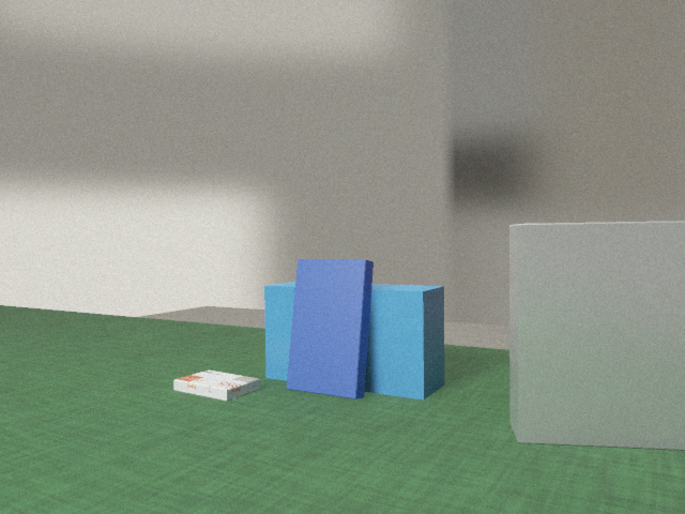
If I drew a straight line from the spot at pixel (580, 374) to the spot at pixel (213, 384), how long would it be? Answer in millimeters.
230 mm
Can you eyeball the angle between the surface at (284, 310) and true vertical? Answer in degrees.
0°
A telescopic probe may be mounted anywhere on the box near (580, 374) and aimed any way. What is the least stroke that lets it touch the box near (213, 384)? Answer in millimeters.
172 mm
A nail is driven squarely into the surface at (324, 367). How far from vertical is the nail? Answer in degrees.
79°
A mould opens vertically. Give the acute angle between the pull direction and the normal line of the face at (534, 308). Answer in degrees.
90°
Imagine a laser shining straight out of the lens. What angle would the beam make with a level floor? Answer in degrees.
2°
